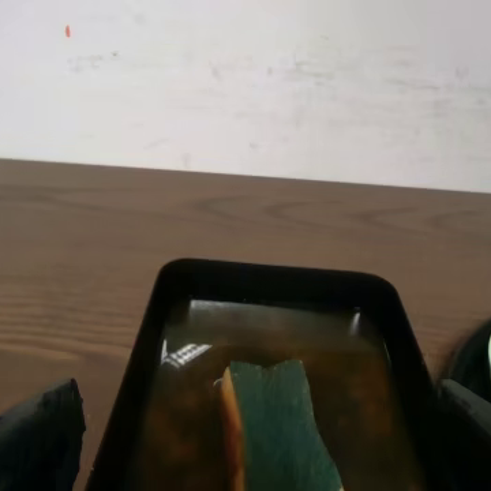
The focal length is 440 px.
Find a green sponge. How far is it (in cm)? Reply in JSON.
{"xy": [281, 461], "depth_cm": 22.8}
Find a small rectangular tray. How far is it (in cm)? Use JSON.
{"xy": [257, 314], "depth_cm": 36.7}
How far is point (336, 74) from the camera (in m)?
0.55
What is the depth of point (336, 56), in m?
0.54
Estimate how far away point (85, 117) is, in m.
0.57
